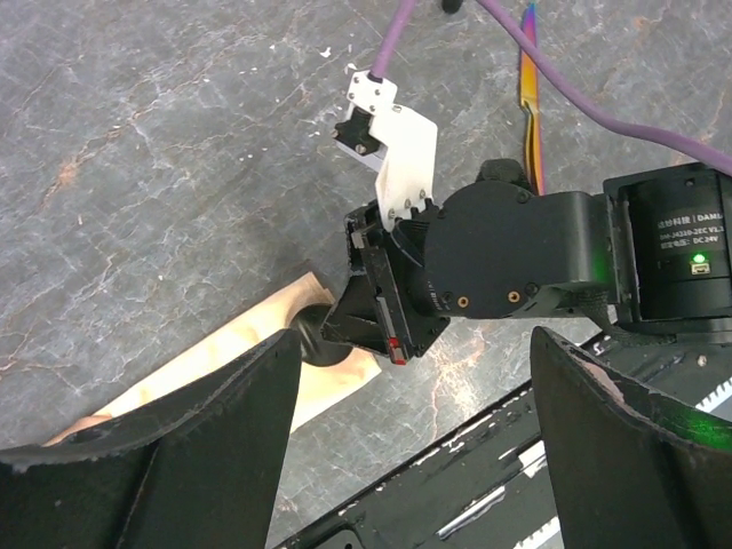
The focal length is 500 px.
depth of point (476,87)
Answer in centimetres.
Around 47.1 centimeters.
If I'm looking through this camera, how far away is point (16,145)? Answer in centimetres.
Around 39.9 centimeters.
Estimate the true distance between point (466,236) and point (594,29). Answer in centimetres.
Around 44.2 centimeters.
